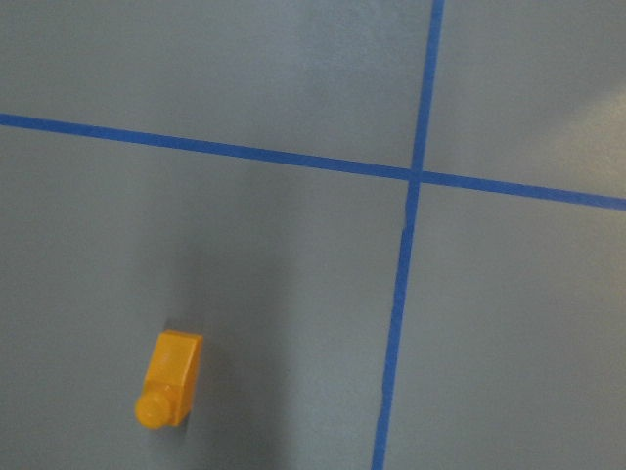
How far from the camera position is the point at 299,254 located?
386 millimetres

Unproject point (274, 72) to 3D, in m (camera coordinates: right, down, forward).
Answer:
(-0.034, -0.139, 0.390)

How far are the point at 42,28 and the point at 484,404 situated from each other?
0.501 meters

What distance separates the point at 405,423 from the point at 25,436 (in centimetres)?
32.3

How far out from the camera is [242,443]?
383mm

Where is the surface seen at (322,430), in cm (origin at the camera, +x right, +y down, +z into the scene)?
(0.7, 16.6, 38.2)

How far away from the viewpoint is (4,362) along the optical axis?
1.264 feet

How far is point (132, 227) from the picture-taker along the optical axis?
15.30 inches

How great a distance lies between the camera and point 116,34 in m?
0.393

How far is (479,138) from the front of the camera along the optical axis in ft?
1.269

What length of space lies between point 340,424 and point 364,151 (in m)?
0.233

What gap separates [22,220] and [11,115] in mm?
93

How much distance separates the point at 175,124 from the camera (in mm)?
390

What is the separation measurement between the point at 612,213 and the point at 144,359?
419 millimetres

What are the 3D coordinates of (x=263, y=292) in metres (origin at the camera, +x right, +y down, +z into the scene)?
(-0.043, 0.050, 0.386)

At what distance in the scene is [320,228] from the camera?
1.269 feet

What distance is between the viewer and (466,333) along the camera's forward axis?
38.3 centimetres

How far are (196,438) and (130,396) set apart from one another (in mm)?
66
